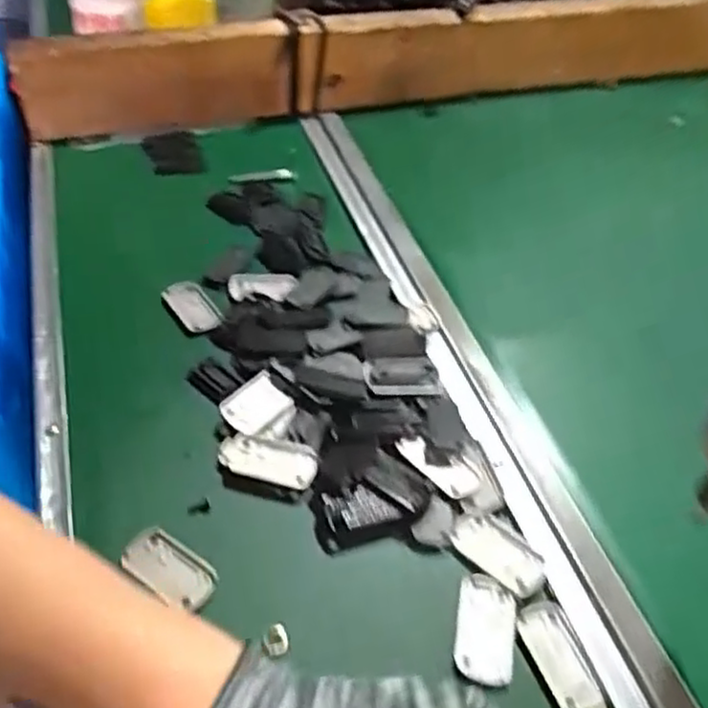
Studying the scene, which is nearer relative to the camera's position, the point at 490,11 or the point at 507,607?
the point at 507,607

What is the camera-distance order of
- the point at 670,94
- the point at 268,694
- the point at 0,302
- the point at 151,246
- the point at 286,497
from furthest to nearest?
1. the point at 670,94
2. the point at 151,246
3. the point at 0,302
4. the point at 286,497
5. the point at 268,694

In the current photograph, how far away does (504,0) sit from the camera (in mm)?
742

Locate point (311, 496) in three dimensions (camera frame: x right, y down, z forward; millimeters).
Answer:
(-26, 85, 423)

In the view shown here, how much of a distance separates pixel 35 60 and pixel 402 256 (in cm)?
37.1

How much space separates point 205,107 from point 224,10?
126 mm

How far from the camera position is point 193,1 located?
0.710 m

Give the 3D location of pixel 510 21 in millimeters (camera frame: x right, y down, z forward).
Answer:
(162, -345, 726)

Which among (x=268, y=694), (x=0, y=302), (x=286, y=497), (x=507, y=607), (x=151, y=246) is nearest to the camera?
(x=268, y=694)

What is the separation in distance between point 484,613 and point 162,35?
0.559 metres

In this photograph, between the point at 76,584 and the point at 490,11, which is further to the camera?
the point at 490,11

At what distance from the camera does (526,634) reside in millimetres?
376

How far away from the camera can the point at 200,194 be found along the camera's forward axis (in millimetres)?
669

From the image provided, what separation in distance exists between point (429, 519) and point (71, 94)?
0.510 m

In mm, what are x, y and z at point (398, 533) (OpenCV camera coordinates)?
(25, 103, 407)

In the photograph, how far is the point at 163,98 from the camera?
0.660m

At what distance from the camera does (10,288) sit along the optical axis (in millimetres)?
592

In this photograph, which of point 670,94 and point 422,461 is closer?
point 422,461

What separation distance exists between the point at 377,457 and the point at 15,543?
207 mm

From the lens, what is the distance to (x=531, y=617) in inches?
15.02

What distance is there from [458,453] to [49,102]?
1.650 ft

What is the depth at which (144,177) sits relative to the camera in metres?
0.663

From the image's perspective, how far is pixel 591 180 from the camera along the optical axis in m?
0.678
